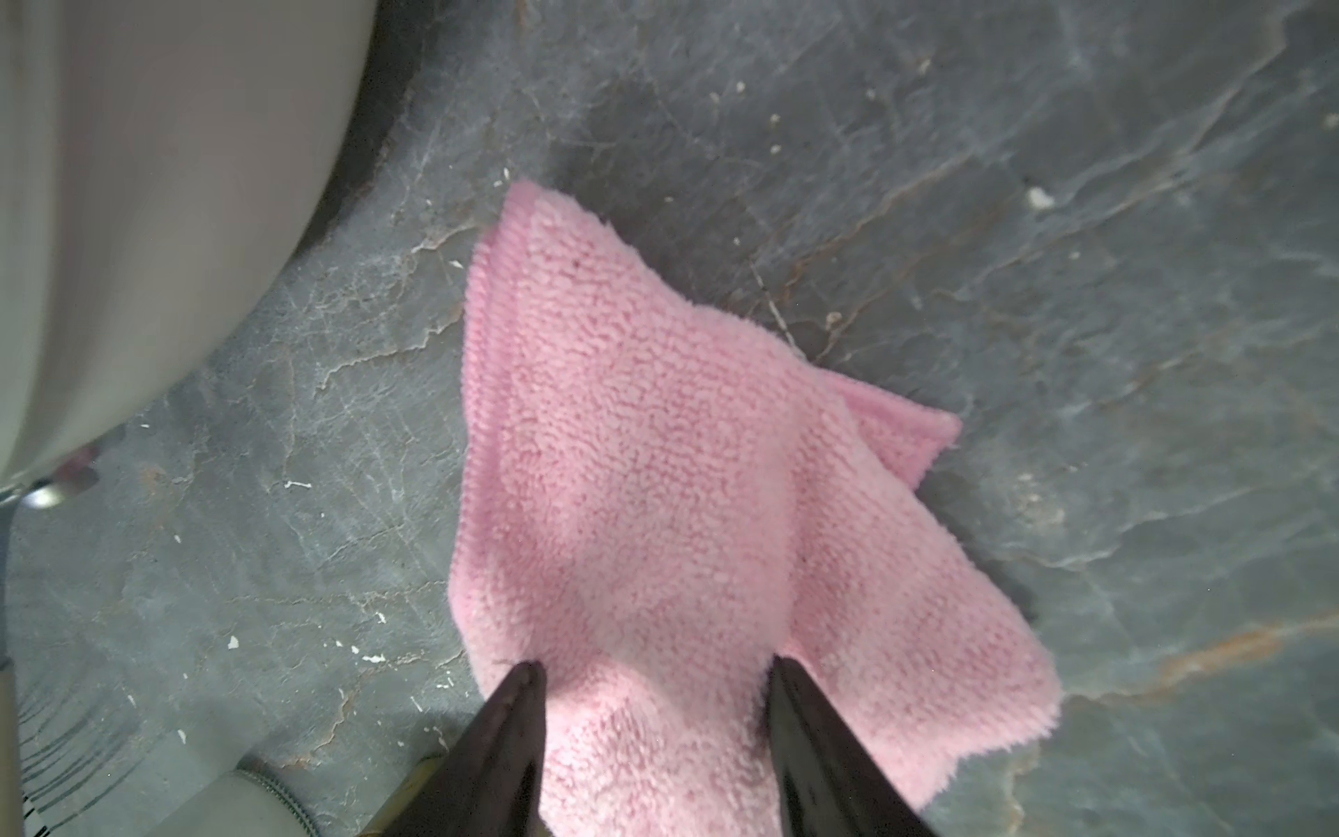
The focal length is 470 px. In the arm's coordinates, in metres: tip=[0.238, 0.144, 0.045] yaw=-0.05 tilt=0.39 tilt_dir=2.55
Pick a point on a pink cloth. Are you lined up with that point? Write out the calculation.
Pink cloth: at (637, 448)
Spot straight below the gripper: (659, 683)
Error right in the picture ≈ -0.010 m
Error up in the picture ≈ 0.042 m
Picture right, in the arm's axes = (cos(yaw), sin(yaw)) = (cos(-0.05), sin(-0.05)) = (0.999, -0.050)
Picture up, in the arm's axes = (-sin(yaw), cos(yaw)) = (0.050, 0.999)
Move = error right × picture right + error up × picture up = -0.010 × (0.999, -0.050) + 0.042 × (0.050, 0.999) = (-0.008, 0.042) m
Target = tip + move = (0.238, 0.144) + (-0.008, 0.042) = (0.230, 0.186) m
Distance to move = √((-0.008)² + 0.042²) = 0.043 m
Lined up (within 0.02 m)? 0.043 ≥ 0.02, so no
